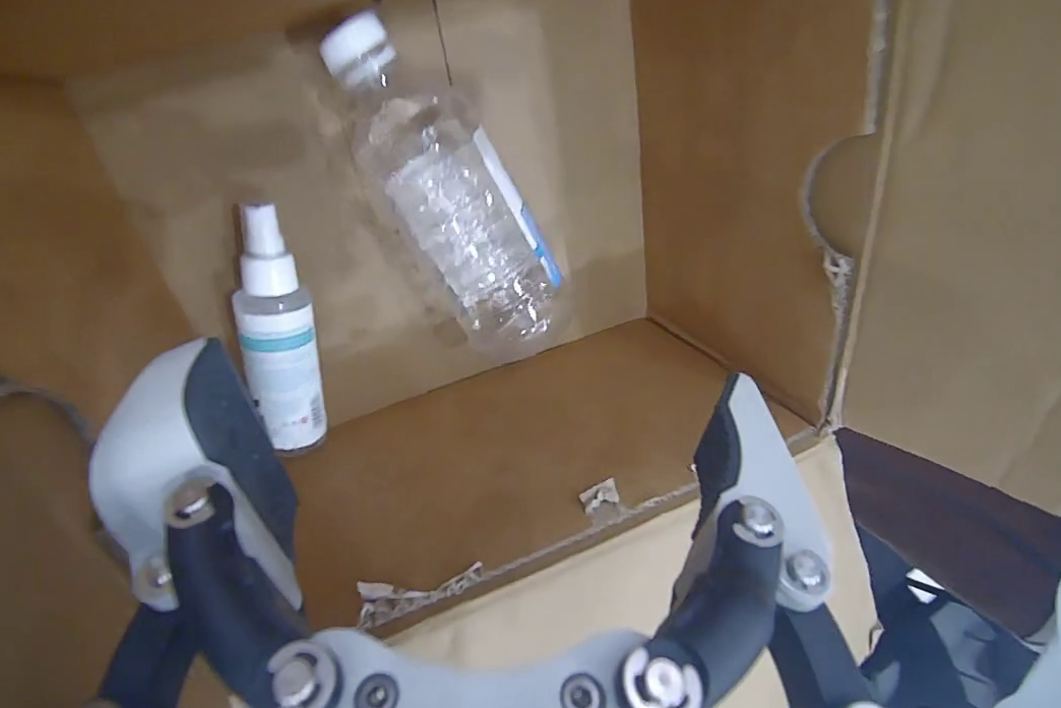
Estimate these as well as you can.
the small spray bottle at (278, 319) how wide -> It measures about 1.6 inches.
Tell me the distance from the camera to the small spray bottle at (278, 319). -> 9.8 inches or so.
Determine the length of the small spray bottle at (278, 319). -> I'd guess 5.6 inches.
